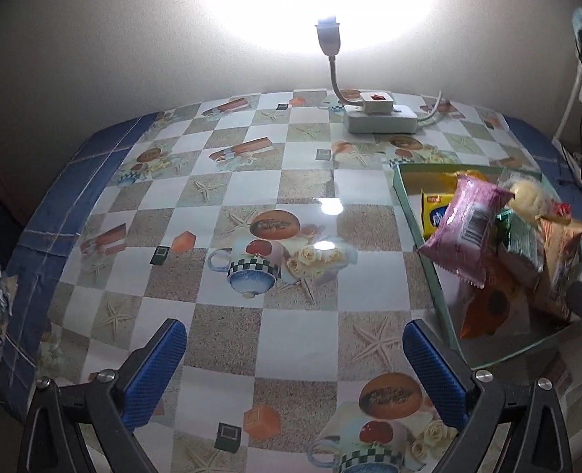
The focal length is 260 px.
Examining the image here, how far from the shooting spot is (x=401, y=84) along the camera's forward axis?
1.425ft

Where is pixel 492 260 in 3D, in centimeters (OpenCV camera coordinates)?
(16.8, 1.8, 16.6)

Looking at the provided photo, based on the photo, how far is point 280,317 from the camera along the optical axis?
0.706 ft

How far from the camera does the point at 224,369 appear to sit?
19.0 cm

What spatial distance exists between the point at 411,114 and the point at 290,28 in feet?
0.923

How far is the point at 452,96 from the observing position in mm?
424

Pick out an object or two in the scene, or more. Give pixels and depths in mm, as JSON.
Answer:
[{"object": "table", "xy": [252, 195], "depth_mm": 305}]

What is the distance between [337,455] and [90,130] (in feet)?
2.920

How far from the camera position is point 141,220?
0.302 metres

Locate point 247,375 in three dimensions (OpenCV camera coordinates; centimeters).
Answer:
(-3.6, 11.3, 18.6)

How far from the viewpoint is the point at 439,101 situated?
1.244ft

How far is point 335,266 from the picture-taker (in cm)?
23.8

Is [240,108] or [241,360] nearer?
[241,360]

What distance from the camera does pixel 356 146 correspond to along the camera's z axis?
34.4 centimetres

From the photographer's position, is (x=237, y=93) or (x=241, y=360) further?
(x=237, y=93)

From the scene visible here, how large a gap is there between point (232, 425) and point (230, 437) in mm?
11

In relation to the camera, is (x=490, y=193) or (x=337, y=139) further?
(x=337, y=139)

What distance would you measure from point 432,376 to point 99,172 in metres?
0.575
